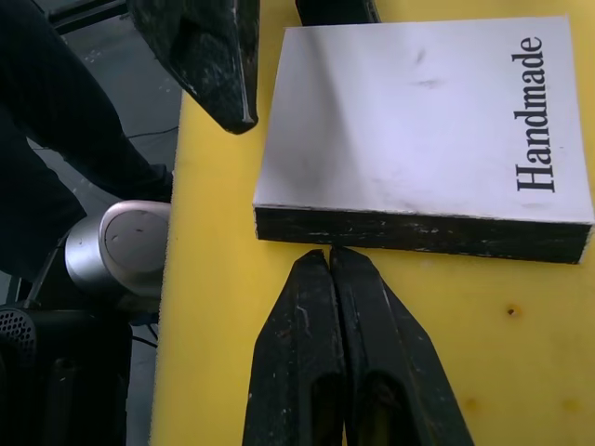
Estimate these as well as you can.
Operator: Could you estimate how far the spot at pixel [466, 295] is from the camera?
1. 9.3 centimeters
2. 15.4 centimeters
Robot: 1. 9.3 centimeters
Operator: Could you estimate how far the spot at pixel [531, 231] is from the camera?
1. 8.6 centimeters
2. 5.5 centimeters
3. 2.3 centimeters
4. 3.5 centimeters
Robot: 1. 8.6 centimeters
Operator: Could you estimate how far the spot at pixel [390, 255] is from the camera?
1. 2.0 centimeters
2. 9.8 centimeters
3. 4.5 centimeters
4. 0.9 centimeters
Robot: 2. 9.8 centimeters
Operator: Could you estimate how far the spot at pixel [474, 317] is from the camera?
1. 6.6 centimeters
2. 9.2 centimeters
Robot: 2. 9.2 centimeters
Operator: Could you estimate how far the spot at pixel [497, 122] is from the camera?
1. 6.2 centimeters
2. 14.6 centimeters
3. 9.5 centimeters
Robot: 3. 9.5 centimeters
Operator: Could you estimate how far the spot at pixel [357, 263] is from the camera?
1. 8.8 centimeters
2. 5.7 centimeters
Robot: 1. 8.8 centimeters
